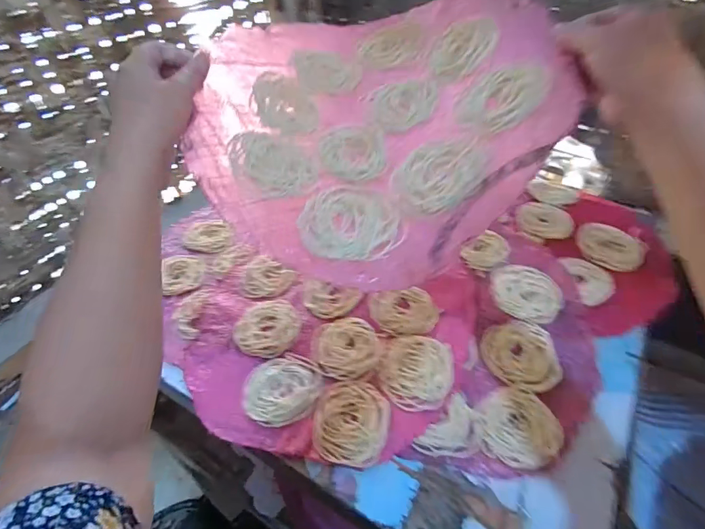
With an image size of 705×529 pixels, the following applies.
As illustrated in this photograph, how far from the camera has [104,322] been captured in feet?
0.910

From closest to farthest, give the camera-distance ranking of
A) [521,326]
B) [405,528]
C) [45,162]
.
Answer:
[405,528] < [521,326] < [45,162]

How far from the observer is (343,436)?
416 mm

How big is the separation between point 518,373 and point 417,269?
0.209 metres

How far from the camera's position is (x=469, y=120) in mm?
356

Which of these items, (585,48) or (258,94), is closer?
(585,48)

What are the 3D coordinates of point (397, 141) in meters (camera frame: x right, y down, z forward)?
(0.041, -0.114, 0.378)

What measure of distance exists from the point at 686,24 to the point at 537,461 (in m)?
0.644

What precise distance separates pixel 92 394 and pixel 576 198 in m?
0.631

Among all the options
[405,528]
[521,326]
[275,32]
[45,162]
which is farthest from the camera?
[45,162]

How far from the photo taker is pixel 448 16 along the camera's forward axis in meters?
0.412

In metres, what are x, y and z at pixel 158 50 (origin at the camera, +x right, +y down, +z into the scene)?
(-0.155, -0.172, 0.323)

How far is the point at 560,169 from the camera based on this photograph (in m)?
0.899

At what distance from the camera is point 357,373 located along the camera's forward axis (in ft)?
1.497

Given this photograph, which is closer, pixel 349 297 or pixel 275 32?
pixel 275 32

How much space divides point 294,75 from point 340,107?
6.0cm

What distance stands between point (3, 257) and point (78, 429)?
0.564 meters

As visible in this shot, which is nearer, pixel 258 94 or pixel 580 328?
pixel 258 94

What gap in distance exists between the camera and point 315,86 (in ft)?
1.374

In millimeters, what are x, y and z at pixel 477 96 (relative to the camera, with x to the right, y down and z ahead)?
(110, -150, 361)

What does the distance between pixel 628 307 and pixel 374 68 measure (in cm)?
39.7

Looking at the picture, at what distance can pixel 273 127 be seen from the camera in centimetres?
37.8

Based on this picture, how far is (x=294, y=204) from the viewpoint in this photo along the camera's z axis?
341 mm
